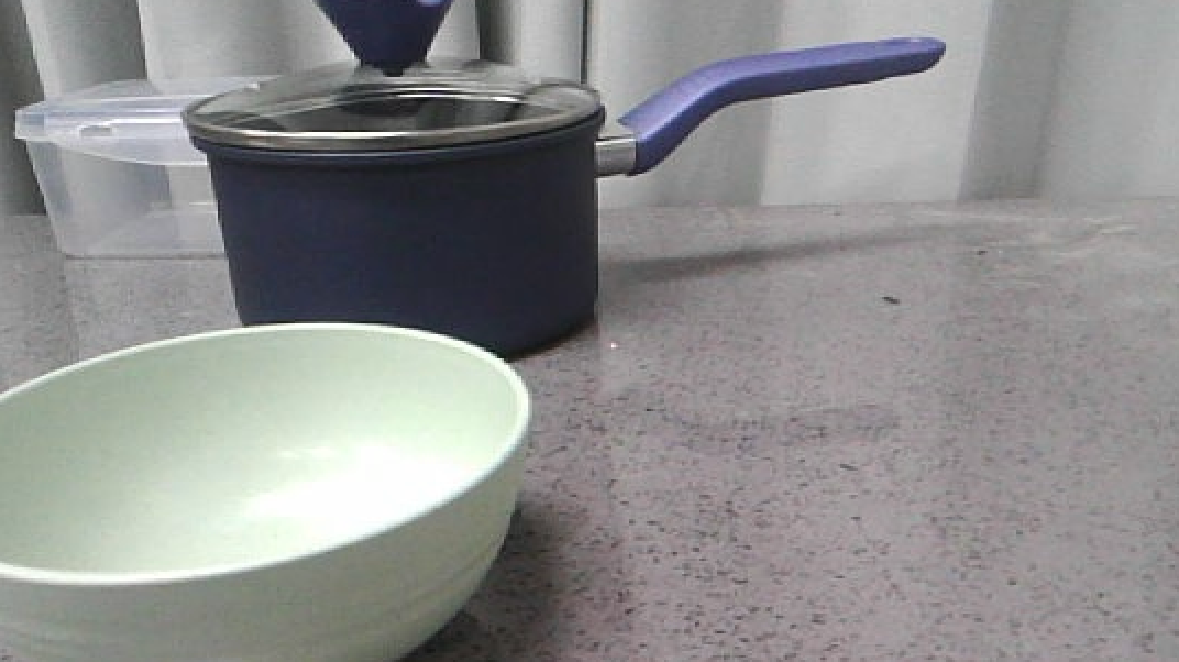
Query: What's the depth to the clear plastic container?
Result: By my estimate, the clear plastic container is 56.3 centimetres from the camera.
